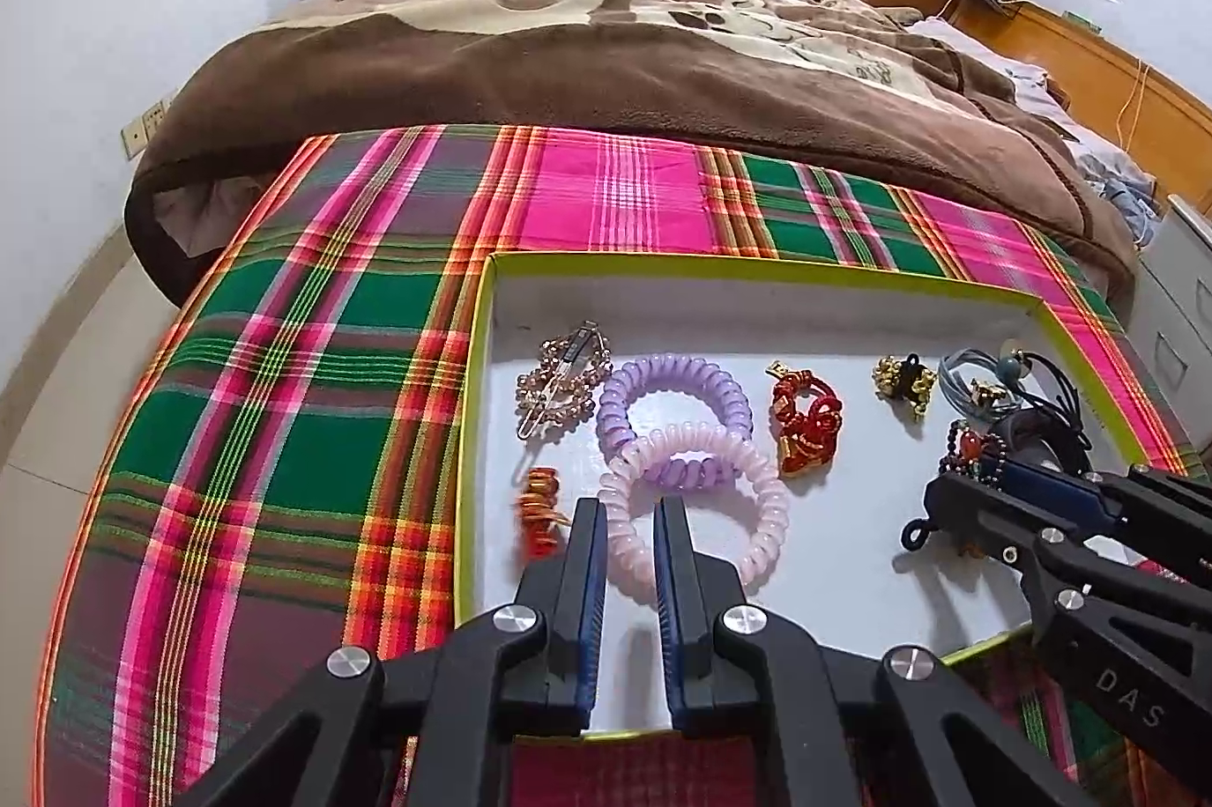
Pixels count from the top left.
how far is the orange stone @ column 967, row 449 from the brown blanket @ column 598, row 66 in real life
=> ~62.3 centimetres
will need to grip the rhinestone clip, how wide is it
=> Somewhere near 3.8 centimetres.
how far away is the plaid cloth @ column 289, row 374 from the rhinestone clip @ column 562, row 374
=> It comes to 10.4 centimetres.
Which one is less deep in the scene, the brown blanket or the rhinestone clip?
=> The rhinestone clip is nearer.
What depth does the camera see the orange stone at?
=> The orange stone sits about 15.8 centimetres away.
